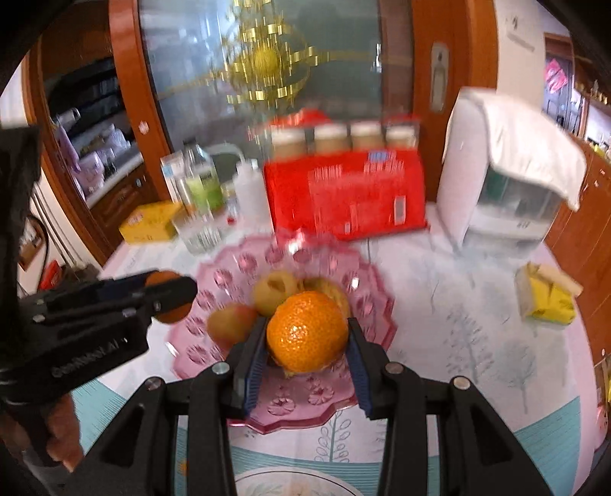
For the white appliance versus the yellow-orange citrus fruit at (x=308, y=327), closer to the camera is the yellow-orange citrus fruit.
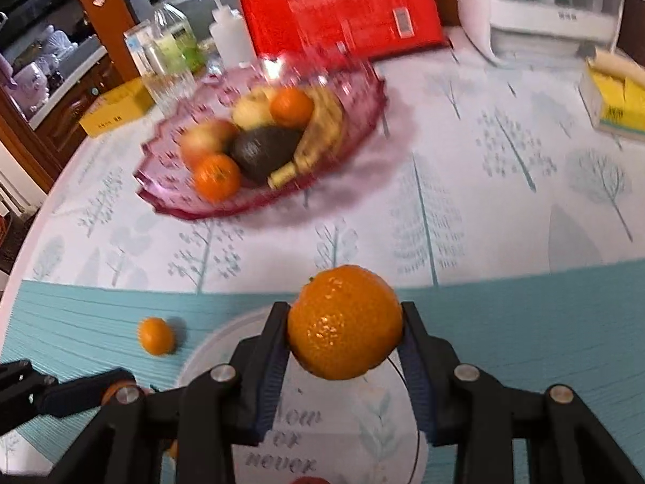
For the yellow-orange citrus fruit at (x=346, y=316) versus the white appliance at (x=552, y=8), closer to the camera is the yellow-orange citrus fruit.
